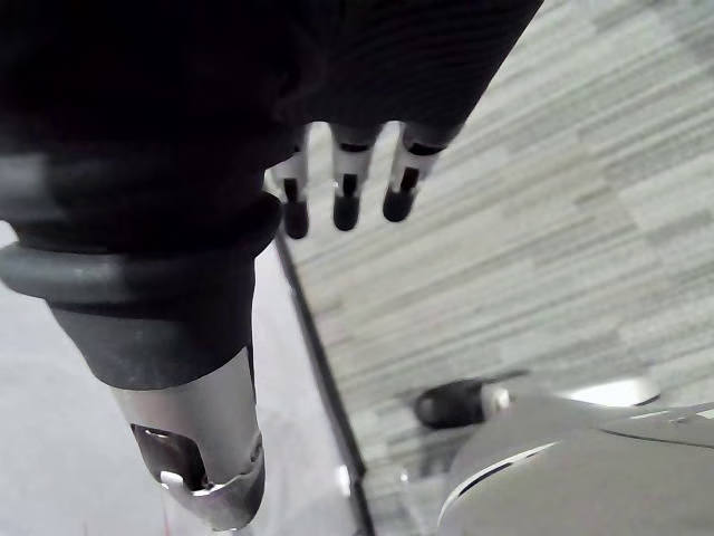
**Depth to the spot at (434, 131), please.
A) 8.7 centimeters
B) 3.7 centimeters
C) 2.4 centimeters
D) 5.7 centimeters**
A)

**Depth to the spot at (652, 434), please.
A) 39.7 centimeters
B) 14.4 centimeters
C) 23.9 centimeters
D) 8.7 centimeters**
B)

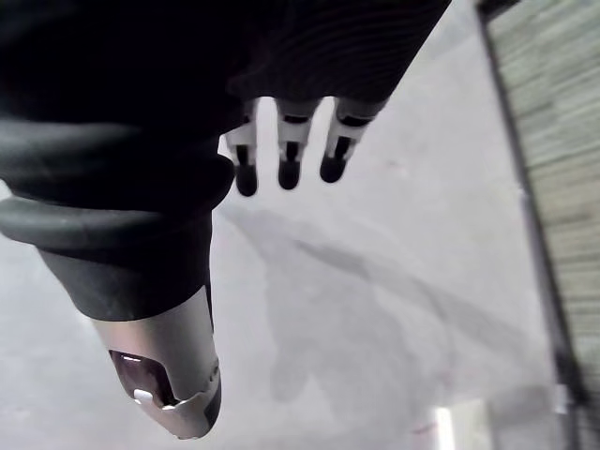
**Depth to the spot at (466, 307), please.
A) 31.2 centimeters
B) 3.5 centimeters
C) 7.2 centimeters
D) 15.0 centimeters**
A)

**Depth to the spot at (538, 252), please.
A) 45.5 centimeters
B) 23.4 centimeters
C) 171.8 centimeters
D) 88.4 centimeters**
A)

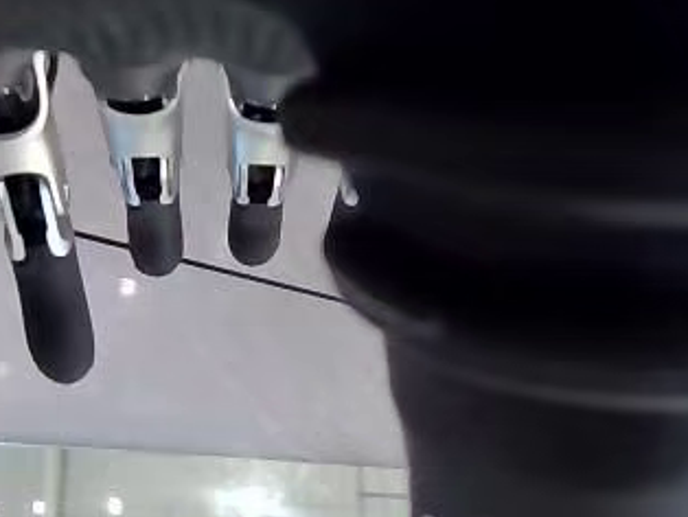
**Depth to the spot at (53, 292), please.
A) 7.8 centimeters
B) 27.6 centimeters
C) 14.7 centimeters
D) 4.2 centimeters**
C)

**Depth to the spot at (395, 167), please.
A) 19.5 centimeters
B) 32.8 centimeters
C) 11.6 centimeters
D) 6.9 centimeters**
D)

